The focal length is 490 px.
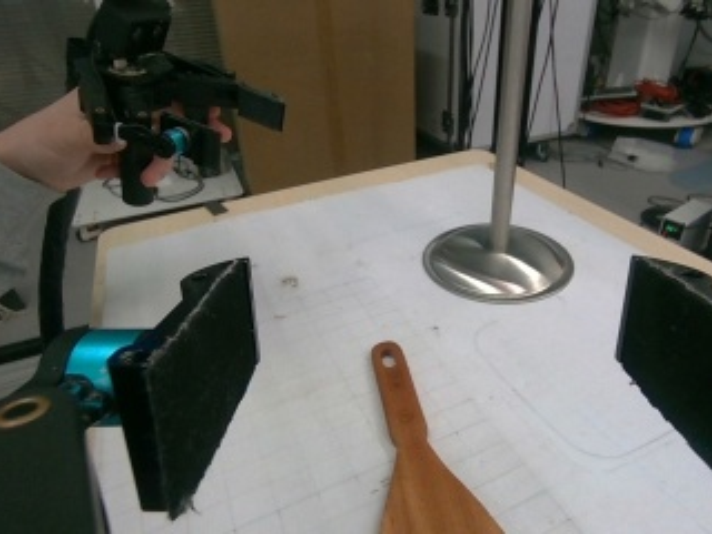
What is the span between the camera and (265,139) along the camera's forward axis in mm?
1908

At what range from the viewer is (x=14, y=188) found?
1.125 ft

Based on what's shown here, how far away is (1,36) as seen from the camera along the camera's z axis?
2139mm

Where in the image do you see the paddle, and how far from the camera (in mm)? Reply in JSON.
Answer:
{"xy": [412, 443], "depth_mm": 296}

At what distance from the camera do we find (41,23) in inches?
84.57

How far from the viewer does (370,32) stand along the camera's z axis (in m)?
1.821

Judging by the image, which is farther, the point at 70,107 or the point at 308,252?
the point at 308,252

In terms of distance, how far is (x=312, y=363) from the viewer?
0.378 metres

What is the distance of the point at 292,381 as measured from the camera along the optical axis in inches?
14.28

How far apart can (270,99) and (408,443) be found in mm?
263

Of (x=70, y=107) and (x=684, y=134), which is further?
(x=684, y=134)

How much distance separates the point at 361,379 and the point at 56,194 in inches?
10.48

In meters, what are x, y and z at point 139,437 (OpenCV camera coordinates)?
(-0.028, 0.022, 0.065)

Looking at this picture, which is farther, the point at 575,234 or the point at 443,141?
the point at 443,141

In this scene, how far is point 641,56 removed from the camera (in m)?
2.545

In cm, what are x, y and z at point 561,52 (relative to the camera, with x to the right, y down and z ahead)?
(100.2, -104.6, 228.0)

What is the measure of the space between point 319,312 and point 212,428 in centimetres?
35.3

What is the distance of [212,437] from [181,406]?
0.040 ft
